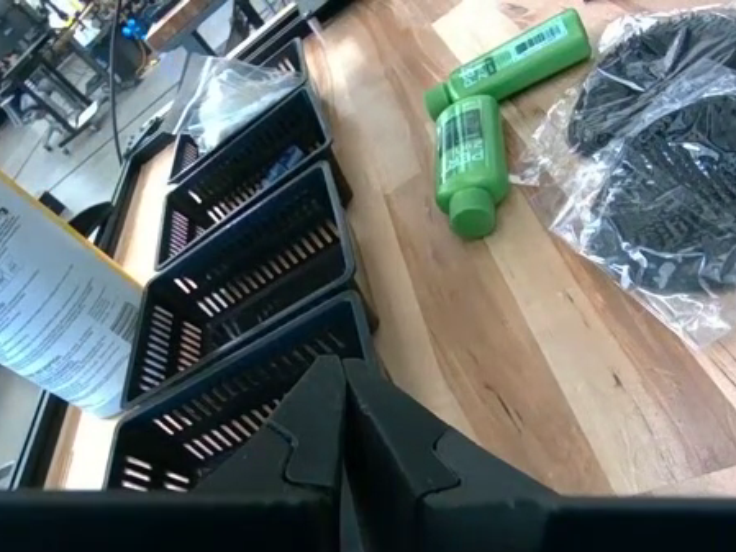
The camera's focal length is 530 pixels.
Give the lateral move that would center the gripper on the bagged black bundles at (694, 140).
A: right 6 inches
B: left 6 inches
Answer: A
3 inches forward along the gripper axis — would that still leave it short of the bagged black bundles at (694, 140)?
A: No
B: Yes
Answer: B
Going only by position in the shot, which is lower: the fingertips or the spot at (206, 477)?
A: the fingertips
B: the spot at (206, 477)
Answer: B
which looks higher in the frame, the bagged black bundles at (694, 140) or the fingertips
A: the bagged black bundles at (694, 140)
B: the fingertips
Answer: A
